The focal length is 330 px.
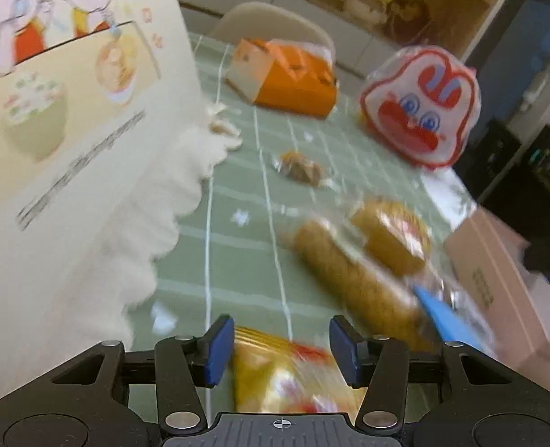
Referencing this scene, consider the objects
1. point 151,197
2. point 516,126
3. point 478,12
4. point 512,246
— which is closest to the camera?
point 151,197

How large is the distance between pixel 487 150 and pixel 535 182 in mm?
452

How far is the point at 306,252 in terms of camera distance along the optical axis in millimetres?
238

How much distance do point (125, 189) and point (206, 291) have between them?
0.07 metres

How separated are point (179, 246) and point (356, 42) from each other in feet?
4.21

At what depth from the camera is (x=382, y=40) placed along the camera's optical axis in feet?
3.87

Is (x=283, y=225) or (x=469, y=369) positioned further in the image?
(x=283, y=225)

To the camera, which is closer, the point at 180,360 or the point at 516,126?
the point at 180,360

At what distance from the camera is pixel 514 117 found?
1.91 meters

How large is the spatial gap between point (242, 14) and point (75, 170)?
97.0cm

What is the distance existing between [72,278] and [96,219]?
3.3 cm

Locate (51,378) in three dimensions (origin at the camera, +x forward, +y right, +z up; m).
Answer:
(0.064, -0.057, -0.038)

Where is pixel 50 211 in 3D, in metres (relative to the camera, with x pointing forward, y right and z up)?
(0.118, -0.094, 0.006)

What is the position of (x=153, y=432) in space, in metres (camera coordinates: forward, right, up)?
(0.055, -0.025, -0.042)

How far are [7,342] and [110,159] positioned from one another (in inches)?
4.21

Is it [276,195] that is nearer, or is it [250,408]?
[250,408]

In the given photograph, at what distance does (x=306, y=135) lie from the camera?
42.5 cm

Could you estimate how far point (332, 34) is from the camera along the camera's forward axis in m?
1.16

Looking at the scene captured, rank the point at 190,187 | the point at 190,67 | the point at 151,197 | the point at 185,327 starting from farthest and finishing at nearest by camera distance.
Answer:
1. the point at 190,67
2. the point at 190,187
3. the point at 151,197
4. the point at 185,327

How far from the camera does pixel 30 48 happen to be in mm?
96

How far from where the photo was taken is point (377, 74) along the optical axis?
0.54m

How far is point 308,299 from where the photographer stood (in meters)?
0.22

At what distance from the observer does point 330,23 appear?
112.7cm
